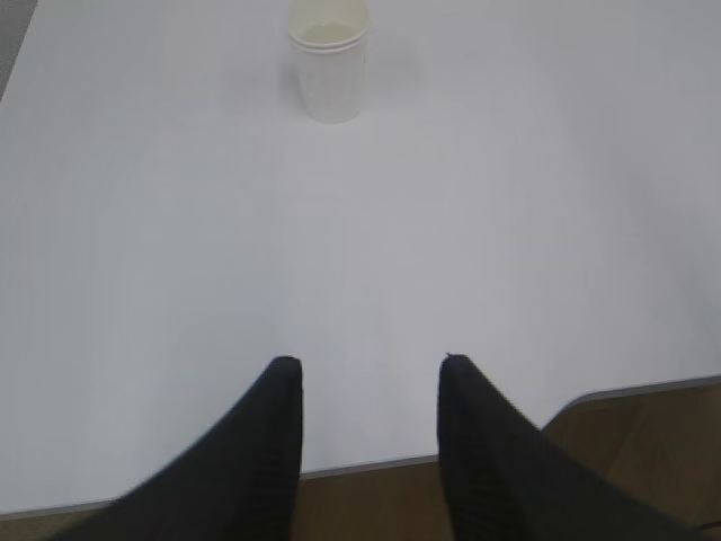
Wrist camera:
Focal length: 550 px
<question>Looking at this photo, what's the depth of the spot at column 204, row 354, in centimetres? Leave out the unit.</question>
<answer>35.9</answer>
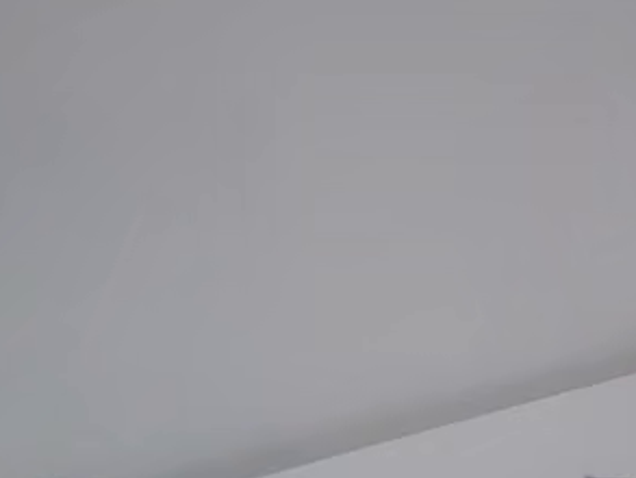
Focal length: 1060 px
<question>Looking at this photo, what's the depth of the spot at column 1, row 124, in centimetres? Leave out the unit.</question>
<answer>39.8</answer>
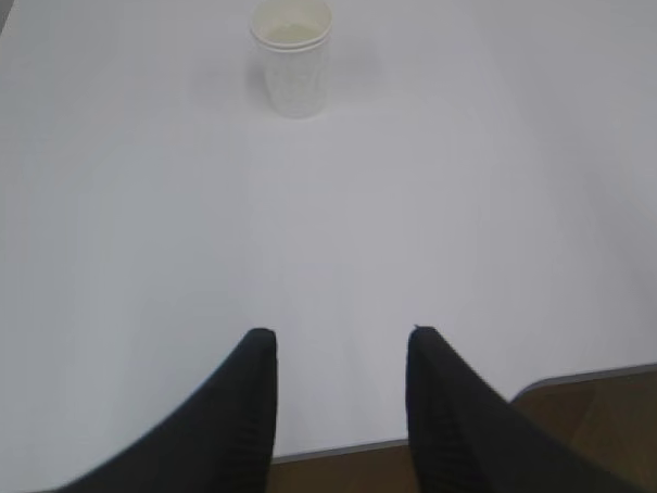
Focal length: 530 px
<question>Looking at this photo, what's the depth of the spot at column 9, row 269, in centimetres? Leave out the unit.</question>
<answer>39.1</answer>
